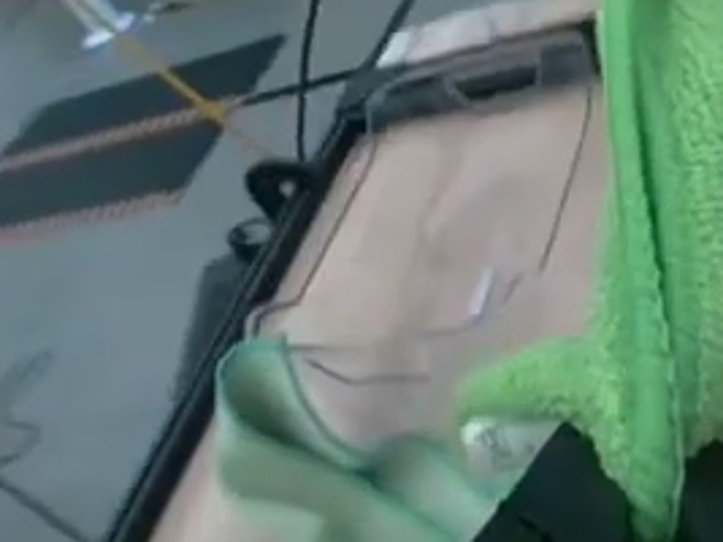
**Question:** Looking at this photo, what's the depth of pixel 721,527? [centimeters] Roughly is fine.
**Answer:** 7

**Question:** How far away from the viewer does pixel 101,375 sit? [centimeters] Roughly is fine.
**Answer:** 252

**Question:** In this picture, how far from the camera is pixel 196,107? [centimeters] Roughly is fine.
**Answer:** 352

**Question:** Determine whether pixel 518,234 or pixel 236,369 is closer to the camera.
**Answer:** pixel 236,369

